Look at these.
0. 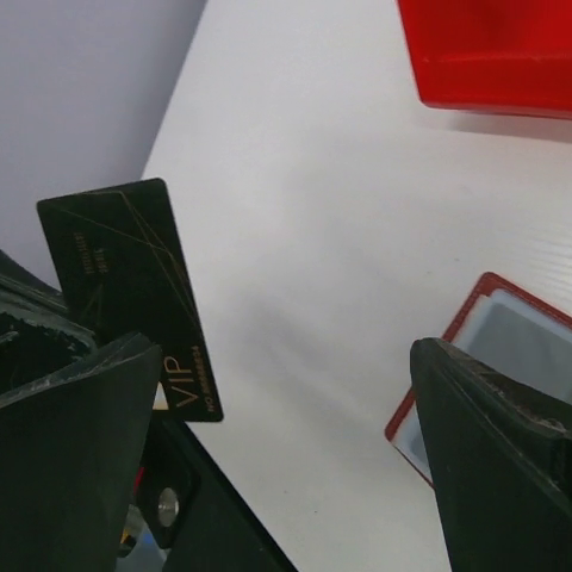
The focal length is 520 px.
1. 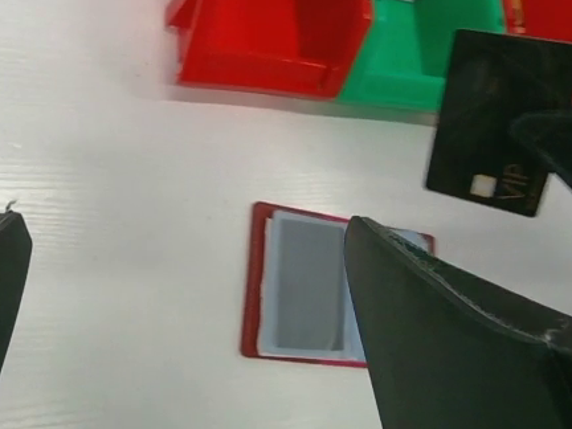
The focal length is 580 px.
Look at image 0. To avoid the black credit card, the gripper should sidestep right.
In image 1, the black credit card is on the right.
